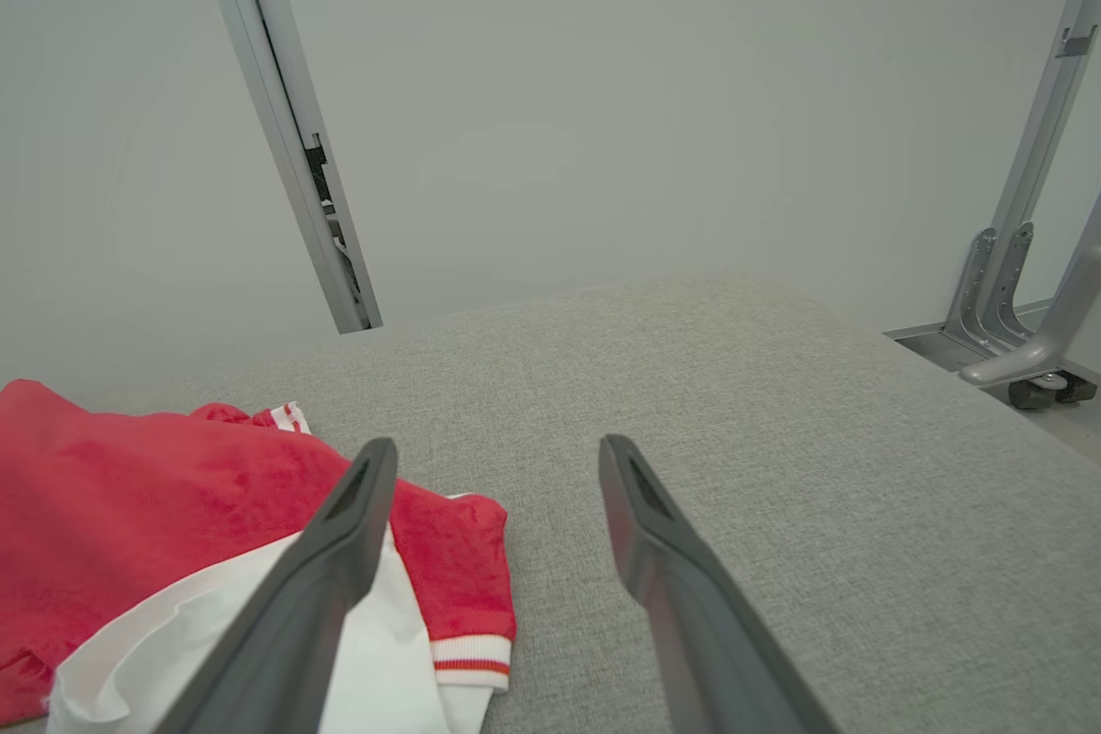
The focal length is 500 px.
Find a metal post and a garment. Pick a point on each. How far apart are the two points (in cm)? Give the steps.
Metal post: at (300, 162), depth ≈ 61.6 cm
Garment: at (94, 511), depth ≈ 20.1 cm
Difference across the image ≈ 31.7 cm
Depth difference = 61.6 - 20.1 = 41.5 cm
Straight-line distance = √(difference across the image² + depth difference²) = √(31.7² + 41.5²) = 52.2 cm
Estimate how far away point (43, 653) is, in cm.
17.4
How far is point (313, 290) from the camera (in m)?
0.69
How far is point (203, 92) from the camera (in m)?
0.56
